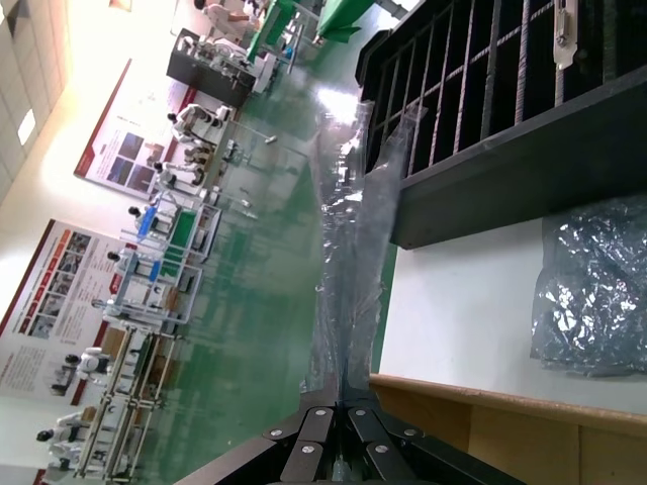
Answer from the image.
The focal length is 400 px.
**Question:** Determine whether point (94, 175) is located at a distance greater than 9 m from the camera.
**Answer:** No

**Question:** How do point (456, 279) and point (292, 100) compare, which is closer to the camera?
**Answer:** Point (456, 279)

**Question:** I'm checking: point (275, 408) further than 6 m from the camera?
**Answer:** No

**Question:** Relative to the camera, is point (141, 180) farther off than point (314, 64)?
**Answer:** Yes

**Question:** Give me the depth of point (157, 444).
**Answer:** About 5.38 m

